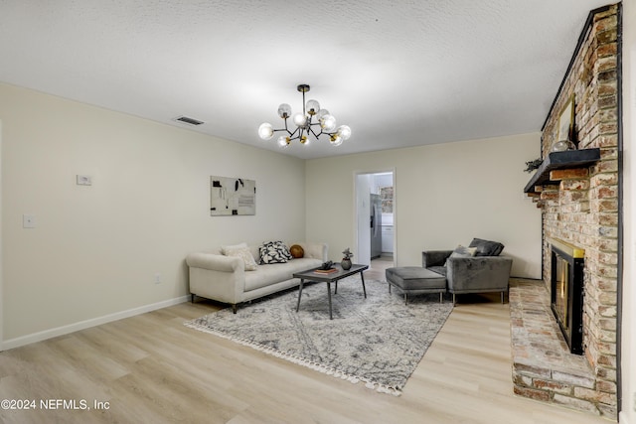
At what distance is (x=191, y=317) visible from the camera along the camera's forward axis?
367cm

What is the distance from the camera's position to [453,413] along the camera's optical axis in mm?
1874

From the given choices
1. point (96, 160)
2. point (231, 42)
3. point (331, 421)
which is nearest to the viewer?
point (331, 421)

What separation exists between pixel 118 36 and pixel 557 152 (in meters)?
2.89

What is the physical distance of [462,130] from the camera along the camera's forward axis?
452 centimetres

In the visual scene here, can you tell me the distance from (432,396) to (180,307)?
3.23 metres

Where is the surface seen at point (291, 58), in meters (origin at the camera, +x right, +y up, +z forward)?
(-0.20, 1.17, 2.40)

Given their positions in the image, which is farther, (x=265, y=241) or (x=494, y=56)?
(x=265, y=241)

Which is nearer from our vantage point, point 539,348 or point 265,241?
point 539,348

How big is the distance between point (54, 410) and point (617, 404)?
3.35 meters

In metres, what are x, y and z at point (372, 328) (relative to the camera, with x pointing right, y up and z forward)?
(0.55, -1.19, 3.22)

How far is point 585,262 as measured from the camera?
6.79 feet

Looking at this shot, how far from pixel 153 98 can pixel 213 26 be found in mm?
1587

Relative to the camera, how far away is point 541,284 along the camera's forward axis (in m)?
4.20

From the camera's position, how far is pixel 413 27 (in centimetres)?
202

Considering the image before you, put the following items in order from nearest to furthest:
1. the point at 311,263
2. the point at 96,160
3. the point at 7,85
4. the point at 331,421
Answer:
the point at 331,421 → the point at 7,85 → the point at 96,160 → the point at 311,263

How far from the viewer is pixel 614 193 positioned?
175 cm

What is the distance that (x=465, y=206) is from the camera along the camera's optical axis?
5168 mm

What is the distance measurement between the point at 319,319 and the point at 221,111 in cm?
261

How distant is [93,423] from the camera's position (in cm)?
183

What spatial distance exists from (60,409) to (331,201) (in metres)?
5.11

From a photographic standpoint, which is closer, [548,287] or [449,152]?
[548,287]

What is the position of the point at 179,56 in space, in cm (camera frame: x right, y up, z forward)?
(-104, 117, 236)
